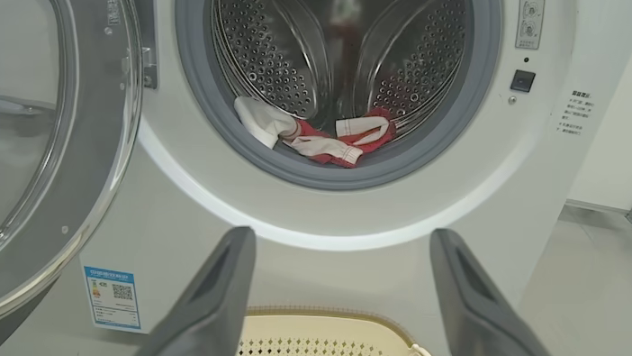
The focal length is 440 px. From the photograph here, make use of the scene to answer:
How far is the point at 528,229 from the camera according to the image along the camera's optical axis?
490 mm

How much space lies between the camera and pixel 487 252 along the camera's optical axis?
50.9cm

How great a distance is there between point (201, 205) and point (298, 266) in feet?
0.443

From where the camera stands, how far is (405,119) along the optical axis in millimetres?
505

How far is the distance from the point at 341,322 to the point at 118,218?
292mm

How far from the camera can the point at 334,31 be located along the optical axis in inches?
27.84

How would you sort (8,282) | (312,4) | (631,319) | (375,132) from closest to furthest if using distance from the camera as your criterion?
(8,282)
(375,132)
(312,4)
(631,319)

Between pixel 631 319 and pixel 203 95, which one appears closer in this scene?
pixel 203 95

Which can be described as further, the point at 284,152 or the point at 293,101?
the point at 293,101

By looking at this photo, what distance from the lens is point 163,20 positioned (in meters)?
0.434

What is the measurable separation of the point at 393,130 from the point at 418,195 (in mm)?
81

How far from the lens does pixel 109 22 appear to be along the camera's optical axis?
0.301 m

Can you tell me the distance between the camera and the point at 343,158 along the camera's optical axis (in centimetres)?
51.5

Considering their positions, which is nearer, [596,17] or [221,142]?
[596,17]

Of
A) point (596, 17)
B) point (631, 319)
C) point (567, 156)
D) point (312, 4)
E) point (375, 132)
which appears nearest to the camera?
point (596, 17)

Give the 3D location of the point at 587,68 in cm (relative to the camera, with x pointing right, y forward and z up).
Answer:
(25.7, 39.9, 10.4)

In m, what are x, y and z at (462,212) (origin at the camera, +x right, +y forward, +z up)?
(0.164, 0.489, -0.040)

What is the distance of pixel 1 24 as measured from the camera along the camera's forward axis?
0.271m

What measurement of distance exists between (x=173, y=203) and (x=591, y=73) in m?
0.457

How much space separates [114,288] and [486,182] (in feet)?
1.560

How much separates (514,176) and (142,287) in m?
0.467

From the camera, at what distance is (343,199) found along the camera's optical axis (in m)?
0.514

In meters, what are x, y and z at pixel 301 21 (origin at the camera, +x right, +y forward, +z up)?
(-0.024, 0.683, 0.241)
